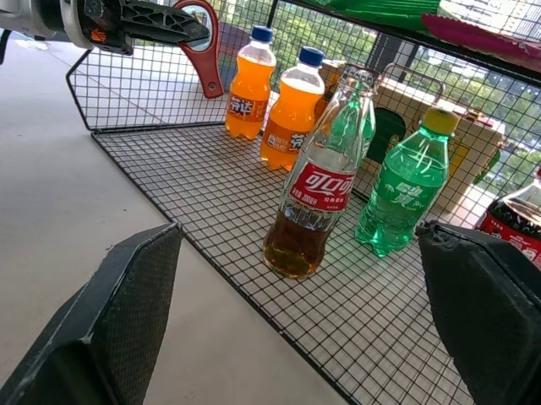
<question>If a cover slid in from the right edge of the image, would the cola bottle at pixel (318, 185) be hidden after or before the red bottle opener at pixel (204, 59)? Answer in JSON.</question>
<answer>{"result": "before"}</answer>
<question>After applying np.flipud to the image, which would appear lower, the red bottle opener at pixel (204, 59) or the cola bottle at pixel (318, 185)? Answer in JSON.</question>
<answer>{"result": "the red bottle opener"}</answer>
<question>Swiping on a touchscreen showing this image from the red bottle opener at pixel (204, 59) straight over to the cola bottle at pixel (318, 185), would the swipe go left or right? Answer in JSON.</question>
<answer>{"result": "right"}</answer>
